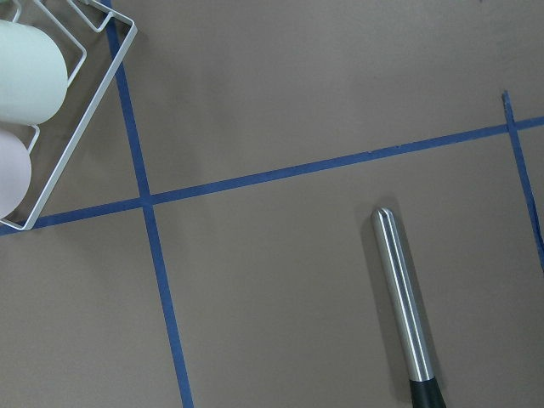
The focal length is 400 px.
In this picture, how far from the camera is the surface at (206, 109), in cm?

39.7 cm

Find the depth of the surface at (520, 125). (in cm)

43.4 cm

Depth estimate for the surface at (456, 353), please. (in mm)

412 mm

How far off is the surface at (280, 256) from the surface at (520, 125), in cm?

30.2 cm

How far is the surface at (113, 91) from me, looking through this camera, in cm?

38.7 cm

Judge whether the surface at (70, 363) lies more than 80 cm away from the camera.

Nope

